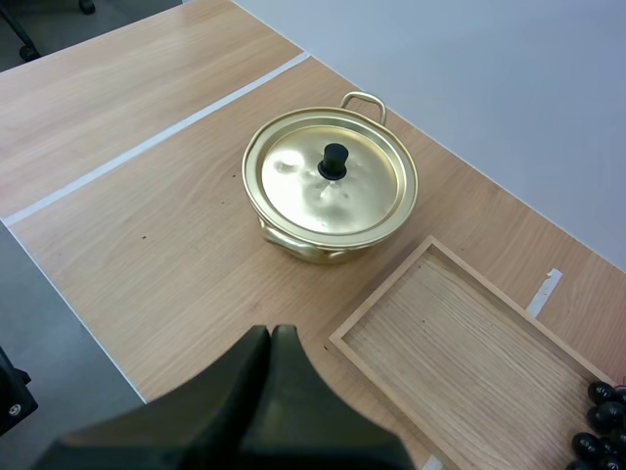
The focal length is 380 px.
<question>How far is the wooden tray located at <469, 343> from where the picture was taken? Give it in cm. Number only.</question>
<answer>36.1</answer>
<question>Checking: how far is the grapes located at <601, 431> from my camera right now? Give it in cm. Number only.</question>
<answer>31.9</answer>
<question>Range to the surface at <344, 377>? Give it in cm. Number only.</question>
<answer>34.1</answer>
<question>The black knob located at <335, 160> vs the surface at <300, 101>, which is nearer the lens?</question>
<answer>black knob located at <335, 160></answer>
